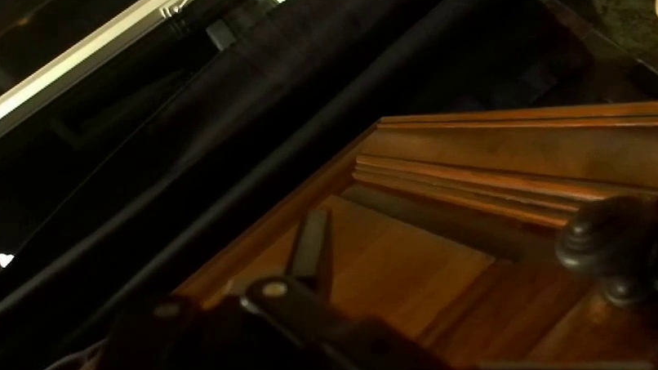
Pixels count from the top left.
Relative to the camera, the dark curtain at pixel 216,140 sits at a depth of thirty-nine inches.
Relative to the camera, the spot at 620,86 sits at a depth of thirty-eight inches.
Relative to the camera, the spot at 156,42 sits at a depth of fifty-four inches.
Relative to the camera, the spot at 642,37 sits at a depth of thirty-seven inches.
